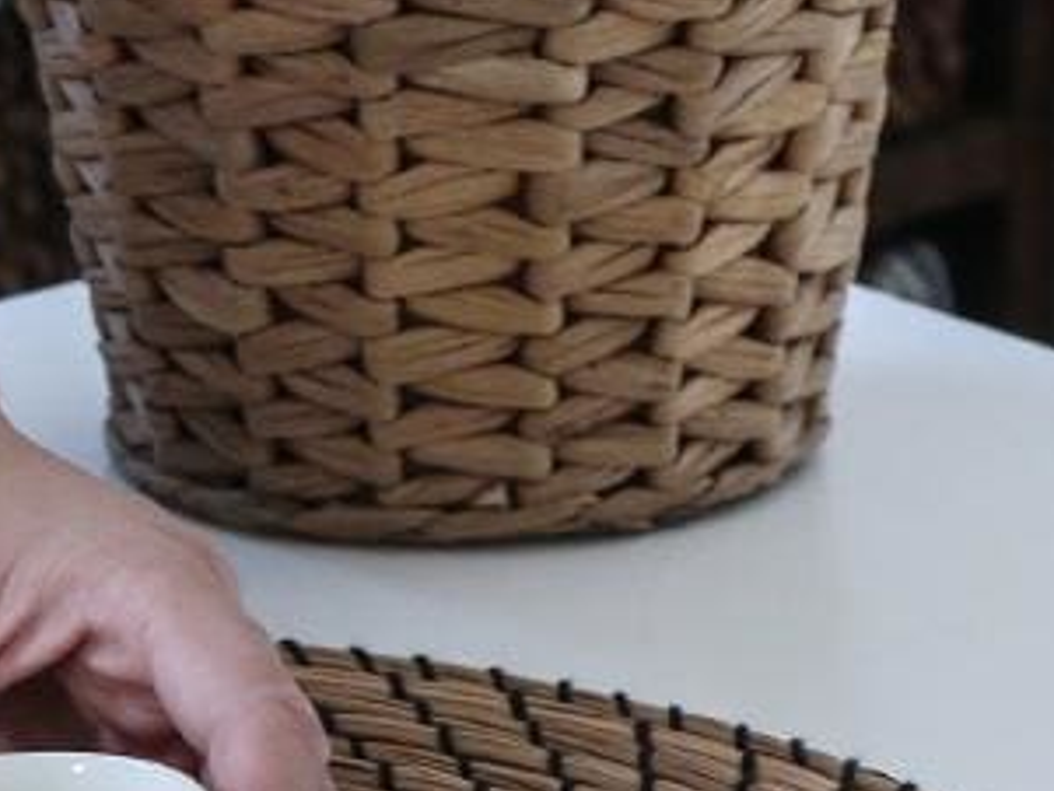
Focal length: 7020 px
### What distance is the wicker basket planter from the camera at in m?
1.25 m.

